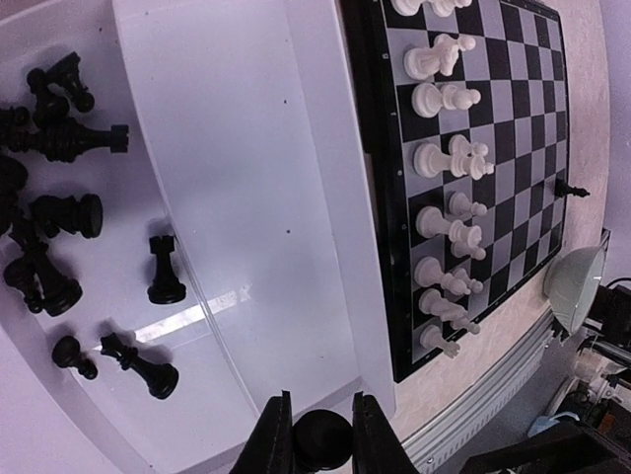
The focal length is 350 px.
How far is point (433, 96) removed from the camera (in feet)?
0.560

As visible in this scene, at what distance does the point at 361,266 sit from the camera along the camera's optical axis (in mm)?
177

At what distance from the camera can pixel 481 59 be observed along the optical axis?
19.8cm

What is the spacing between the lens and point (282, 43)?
148 millimetres

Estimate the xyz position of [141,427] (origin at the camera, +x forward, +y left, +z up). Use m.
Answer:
(0.159, 0.099, -0.107)

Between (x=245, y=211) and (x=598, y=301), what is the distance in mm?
589

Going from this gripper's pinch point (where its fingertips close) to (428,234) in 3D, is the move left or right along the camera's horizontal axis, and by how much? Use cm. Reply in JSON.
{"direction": "right", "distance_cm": 6.5}

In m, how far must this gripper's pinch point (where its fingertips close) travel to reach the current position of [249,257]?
0.092

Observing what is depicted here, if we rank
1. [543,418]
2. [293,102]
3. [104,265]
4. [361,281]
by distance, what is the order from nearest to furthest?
[104,265], [293,102], [361,281], [543,418]

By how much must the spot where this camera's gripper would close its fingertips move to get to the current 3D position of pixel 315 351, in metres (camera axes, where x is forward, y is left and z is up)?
(0.113, 0.002, -0.019)

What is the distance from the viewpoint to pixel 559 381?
647 millimetres

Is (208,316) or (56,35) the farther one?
(208,316)

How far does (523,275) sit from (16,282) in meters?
0.387

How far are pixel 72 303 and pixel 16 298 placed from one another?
28 millimetres

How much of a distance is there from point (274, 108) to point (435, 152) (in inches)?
3.50

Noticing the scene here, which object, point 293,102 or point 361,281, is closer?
point 293,102

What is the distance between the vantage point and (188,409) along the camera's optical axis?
17.3 centimetres

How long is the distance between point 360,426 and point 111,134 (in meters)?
0.126

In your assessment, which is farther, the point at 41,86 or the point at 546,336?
the point at 546,336

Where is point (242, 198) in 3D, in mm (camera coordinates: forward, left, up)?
(159, 35, 18)

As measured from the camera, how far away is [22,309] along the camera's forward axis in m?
0.109

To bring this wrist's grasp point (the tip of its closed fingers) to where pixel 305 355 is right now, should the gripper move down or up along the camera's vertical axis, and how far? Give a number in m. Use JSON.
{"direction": "down", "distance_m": 0.021}

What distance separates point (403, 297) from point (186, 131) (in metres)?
0.158

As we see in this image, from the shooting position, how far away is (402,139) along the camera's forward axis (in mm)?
179

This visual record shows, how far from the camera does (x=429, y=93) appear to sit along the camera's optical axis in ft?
0.554

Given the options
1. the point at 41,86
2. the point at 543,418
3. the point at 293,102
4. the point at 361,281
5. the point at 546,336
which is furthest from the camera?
the point at 543,418

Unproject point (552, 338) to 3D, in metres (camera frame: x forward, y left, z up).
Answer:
(0.479, -0.398, -0.169)
